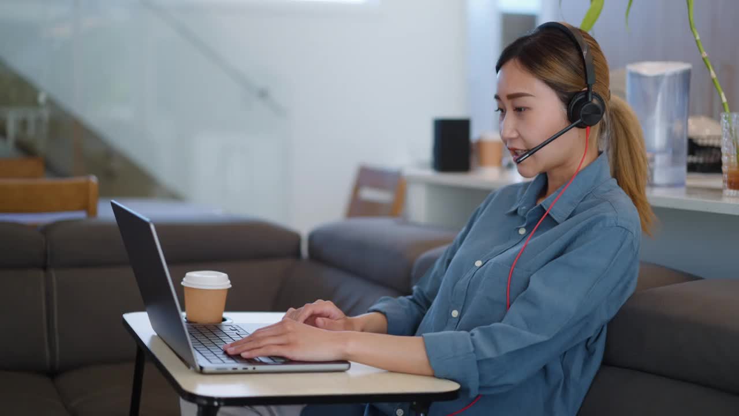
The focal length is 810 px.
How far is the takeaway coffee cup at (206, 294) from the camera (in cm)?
130.7
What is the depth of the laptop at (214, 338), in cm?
111.5
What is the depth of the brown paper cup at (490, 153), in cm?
254.5
